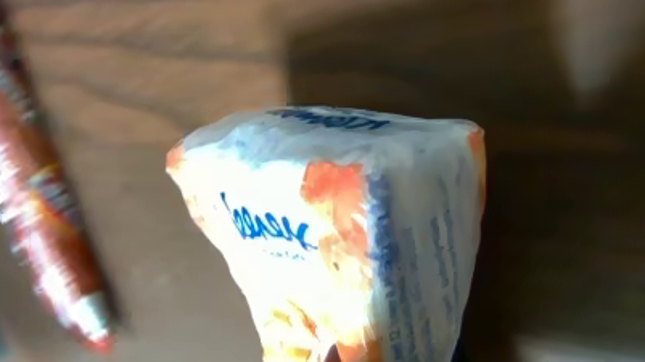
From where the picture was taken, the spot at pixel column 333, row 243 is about 7 centimeters away.
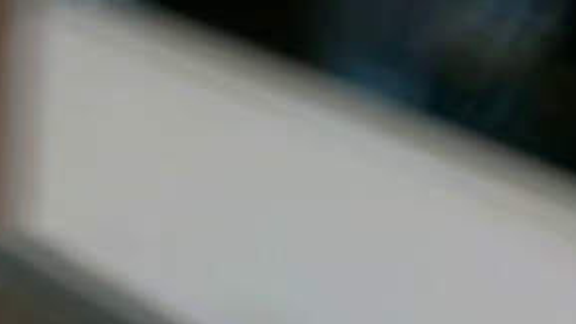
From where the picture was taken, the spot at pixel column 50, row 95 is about 65 centimeters away.
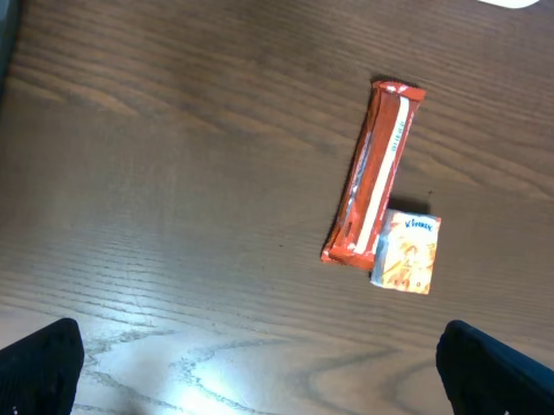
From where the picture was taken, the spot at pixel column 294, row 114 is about 35 centimeters away.
